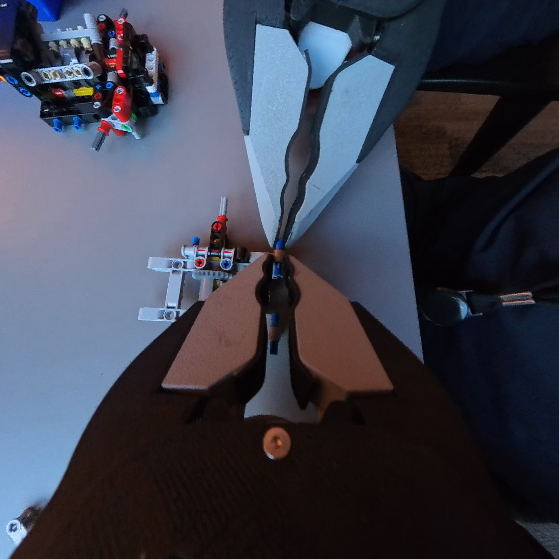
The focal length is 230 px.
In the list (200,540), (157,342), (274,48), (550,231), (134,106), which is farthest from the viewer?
(134,106)

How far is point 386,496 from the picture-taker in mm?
43

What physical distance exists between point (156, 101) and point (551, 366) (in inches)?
13.19

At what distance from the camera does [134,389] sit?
0.064 m

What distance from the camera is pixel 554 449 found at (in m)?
0.156

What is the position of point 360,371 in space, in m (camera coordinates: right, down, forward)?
(0.024, 0.027, 0.069)

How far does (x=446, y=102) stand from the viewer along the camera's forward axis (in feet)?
3.334

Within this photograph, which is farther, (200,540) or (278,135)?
(278,135)

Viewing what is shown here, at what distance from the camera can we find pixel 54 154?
18.6cm

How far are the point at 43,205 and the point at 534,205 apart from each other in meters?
0.360

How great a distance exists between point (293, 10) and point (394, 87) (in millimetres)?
54

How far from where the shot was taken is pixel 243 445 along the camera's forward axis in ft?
0.162

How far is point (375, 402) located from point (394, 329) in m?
0.114

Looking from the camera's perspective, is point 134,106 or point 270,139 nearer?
point 270,139

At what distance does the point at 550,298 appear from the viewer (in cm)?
14.4

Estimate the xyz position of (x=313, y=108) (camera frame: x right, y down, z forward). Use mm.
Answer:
(28, -138, 189)

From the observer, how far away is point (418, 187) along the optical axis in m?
0.307

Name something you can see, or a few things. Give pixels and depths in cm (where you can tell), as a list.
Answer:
- grey table (90, 242): 17.2 cm
- small brown connector (277, 253)
- gear (214, 275): 14.4 cm
